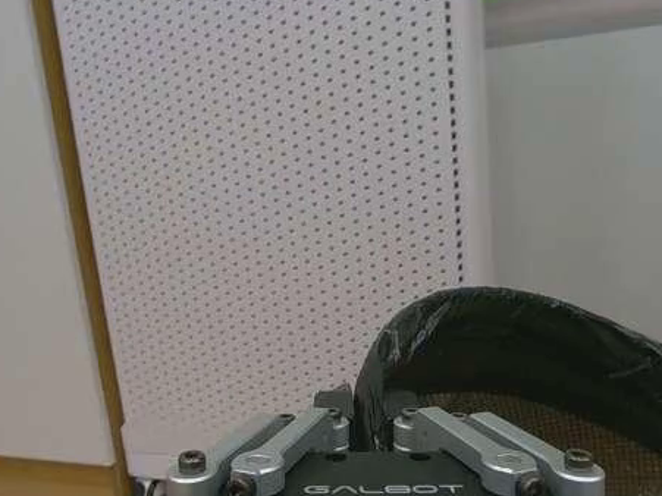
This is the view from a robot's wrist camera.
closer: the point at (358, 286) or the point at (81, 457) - The point at (358, 286)
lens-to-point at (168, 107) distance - 0.74 meters
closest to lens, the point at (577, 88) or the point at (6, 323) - The point at (6, 323)
